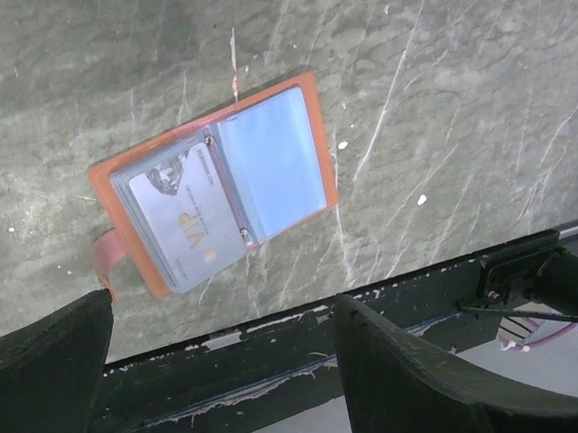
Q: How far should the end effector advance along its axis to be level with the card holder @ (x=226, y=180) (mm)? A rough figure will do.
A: 143
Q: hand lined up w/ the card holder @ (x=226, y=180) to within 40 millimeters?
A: nope
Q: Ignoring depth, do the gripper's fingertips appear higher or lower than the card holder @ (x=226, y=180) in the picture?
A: lower
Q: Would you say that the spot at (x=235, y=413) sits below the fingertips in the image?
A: yep
